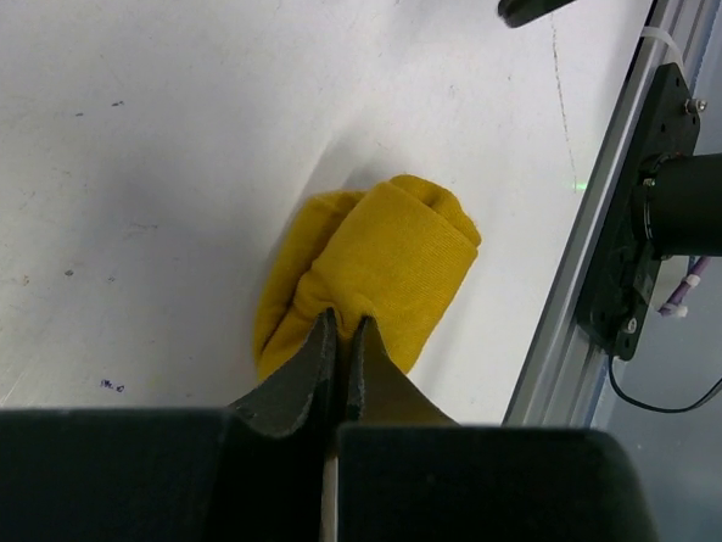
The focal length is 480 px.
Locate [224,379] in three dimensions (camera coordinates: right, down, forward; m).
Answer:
(-0.043, 0.035, 0.153)

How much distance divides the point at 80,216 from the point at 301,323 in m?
0.067

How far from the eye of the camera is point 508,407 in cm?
25.2

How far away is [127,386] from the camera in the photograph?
0.444ft

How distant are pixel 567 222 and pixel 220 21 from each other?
0.687 ft

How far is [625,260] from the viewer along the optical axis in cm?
29.3

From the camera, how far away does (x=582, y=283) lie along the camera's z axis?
28.0 centimetres

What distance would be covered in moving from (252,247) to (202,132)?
0.038 m

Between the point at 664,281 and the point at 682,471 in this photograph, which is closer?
the point at 664,281

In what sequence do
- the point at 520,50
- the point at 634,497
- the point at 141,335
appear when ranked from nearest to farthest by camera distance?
the point at 634,497
the point at 141,335
the point at 520,50

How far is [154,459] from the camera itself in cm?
3.2

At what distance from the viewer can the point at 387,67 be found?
0.602 feet

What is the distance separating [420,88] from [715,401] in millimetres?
448

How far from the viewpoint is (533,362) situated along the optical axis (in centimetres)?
25.9

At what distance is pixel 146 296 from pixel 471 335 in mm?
145

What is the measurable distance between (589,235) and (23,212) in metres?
0.275

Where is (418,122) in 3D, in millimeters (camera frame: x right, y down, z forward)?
(24, -61, 195)

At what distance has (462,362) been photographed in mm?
221

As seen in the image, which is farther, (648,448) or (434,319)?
(648,448)

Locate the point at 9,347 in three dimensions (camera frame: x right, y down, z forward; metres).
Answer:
(-0.087, 0.019, 0.118)

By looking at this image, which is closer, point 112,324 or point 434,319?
point 112,324

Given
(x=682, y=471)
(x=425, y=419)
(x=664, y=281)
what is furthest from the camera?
(x=682, y=471)

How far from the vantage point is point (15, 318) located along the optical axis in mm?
119
